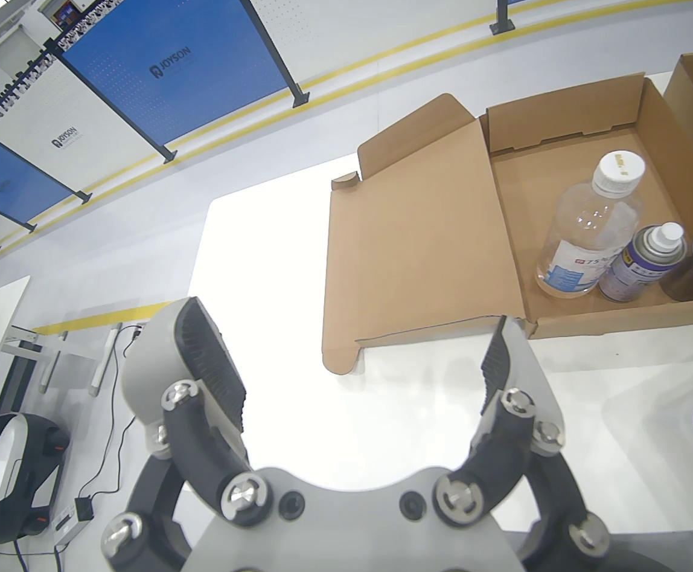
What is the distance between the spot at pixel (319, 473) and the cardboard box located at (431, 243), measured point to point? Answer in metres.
0.336 metres.
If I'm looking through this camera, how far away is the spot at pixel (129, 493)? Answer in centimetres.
129.4 centimetres.
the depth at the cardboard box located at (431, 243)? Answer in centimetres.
38.7 centimetres.
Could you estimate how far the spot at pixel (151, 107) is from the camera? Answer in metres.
2.465 metres.
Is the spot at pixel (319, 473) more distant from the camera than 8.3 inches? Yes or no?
Yes.
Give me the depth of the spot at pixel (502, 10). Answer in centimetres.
172.4 centimetres.
